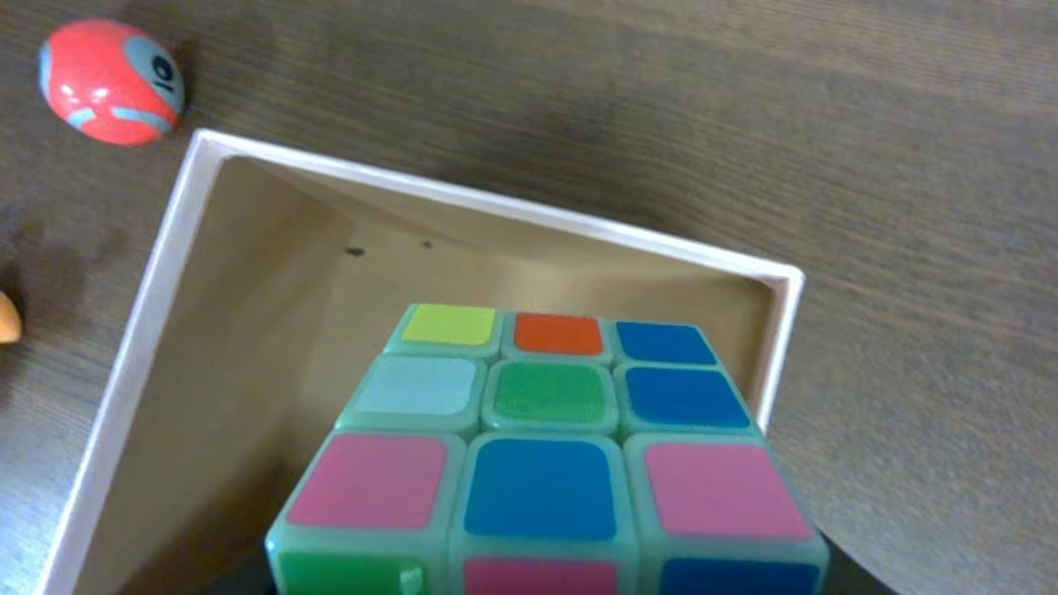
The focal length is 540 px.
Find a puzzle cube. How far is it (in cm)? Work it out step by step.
Pixel: (357, 534)
Opposite edges: (281, 512), (451, 517)
Size in pixels = sqrt((451 - 281)^2 + (517 - 512)^2) = 170 px
Actual size: about 1.9 cm
Distance = focal length * actual size / size in pixels = 540 * 1.9 / 170 = 6.0 cm
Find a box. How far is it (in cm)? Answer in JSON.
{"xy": [309, 240], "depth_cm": 24.3}
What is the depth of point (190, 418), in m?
0.199
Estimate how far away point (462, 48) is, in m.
0.280
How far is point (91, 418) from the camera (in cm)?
28.7
